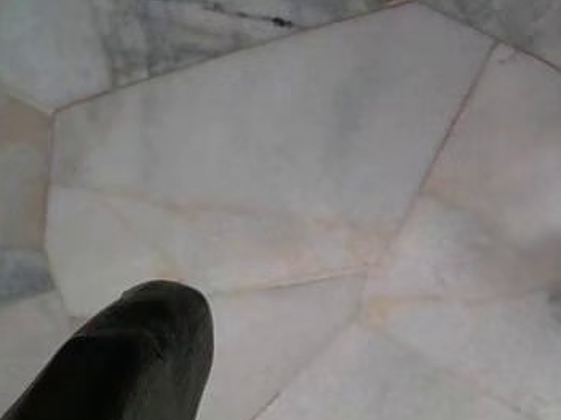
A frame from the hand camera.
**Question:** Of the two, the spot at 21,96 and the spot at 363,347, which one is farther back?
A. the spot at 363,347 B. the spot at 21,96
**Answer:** B

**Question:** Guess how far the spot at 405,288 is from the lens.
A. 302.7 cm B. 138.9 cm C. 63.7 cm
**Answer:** C

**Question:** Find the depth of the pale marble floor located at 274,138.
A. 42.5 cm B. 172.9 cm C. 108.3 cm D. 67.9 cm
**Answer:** D

